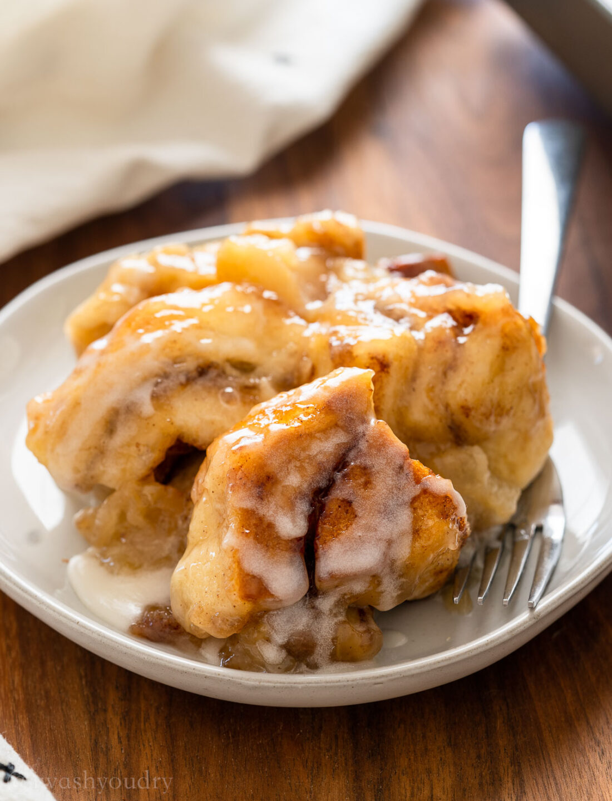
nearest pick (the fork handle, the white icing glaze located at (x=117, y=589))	The white icing glaze.
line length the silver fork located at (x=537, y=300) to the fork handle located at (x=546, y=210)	3.4 centimeters.
